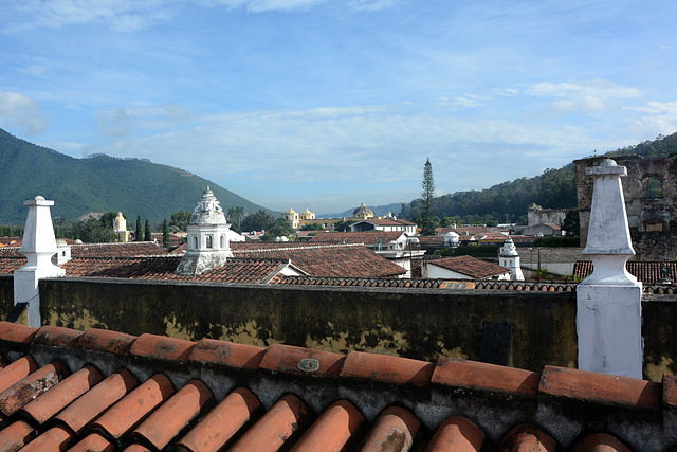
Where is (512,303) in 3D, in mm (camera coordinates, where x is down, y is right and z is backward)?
(574, 1293, -3713)

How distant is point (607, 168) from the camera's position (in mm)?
3473

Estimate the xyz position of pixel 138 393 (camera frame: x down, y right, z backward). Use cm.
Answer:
(84, -100, -250)

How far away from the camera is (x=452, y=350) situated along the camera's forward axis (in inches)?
152

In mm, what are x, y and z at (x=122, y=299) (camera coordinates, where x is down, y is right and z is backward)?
(782, -2317, -5352)

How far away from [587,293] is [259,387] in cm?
239

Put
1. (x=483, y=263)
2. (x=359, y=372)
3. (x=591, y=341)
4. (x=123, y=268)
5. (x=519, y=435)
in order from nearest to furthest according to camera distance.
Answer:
(x=519, y=435)
(x=359, y=372)
(x=591, y=341)
(x=123, y=268)
(x=483, y=263)

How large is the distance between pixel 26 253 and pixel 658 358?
6.10 m

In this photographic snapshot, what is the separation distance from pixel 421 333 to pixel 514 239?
5103 centimetres

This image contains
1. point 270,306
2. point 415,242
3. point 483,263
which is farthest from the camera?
point 415,242

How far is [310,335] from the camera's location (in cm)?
438

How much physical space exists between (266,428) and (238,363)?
0.46 metres

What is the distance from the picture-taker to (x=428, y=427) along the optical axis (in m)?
2.12

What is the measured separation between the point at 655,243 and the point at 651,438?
31.0 meters

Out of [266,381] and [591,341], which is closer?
[266,381]

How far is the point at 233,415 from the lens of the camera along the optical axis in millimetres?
2266

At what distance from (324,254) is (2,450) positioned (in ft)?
70.9

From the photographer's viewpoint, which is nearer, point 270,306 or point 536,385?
point 536,385

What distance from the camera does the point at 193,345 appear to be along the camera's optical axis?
2.72 m

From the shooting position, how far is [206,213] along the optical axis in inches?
728

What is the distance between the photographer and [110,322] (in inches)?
214

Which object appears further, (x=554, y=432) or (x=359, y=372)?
(x=359, y=372)

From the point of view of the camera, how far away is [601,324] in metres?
3.48
